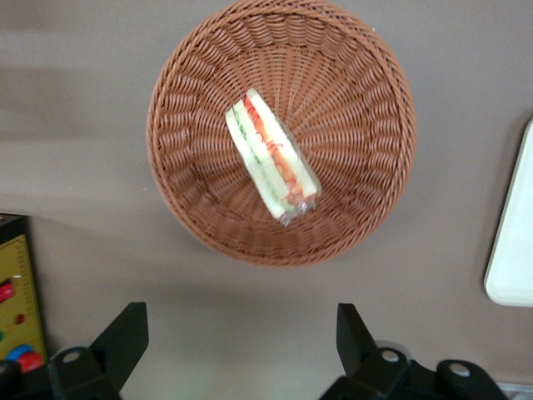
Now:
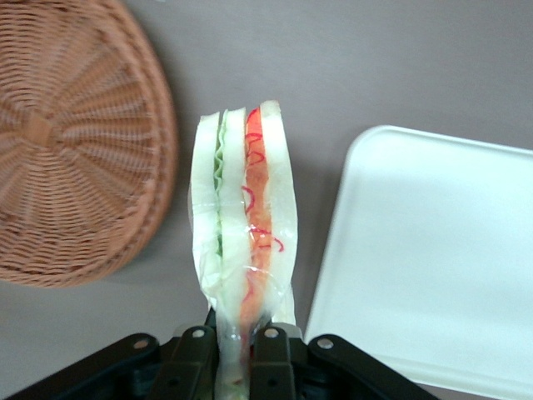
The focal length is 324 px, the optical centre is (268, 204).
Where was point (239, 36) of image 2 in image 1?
[437, 49]
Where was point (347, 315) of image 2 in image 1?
[517, 260]
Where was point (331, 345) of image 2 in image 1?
on the gripper
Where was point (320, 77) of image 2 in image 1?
[501, 72]
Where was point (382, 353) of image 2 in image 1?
out of view
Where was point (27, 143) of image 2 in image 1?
hidden
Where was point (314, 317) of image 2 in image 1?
[490, 266]
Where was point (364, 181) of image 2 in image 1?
out of view
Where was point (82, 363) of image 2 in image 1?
on the gripper
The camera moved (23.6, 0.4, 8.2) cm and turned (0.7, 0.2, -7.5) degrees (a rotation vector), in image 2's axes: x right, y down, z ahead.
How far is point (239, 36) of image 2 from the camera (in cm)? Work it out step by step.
In image 1: (437, 49)
Lens distortion: small
Corrected for the turn = (437, 49) rotated by (-0.7, -0.2, 7.5) degrees = (453, 77)
Shift in x = 453 - 239 = 214 px
Pixels from centre = 453 - 268 = 185 px
Depth = (focal length · move right - pixels from centre · move ahead) / shift = (324 · 23.6 - 185 · 8.2) / 214 = (7646.4 - 1517) / 214 = 6129.4 / 214 = 28.6 cm
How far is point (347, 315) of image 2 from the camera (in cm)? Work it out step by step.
In image 1: (517, 260)
Lens distortion: small
Corrected for the turn = (517, 260) rotated by (-0.7, -0.2, 7.5) degrees = (506, 296)
Shift in x = 506 - 347 = 159 px
Pixels from centre = 506 - 268 = 238 px
Depth = (focal length · move right - pixels from centre · move ahead) / shift = (324 · 23.6 - 238 · 8.2) / 159 = (7646.4 - 1951.6) / 159 = 5694.8 / 159 = 35.8 cm
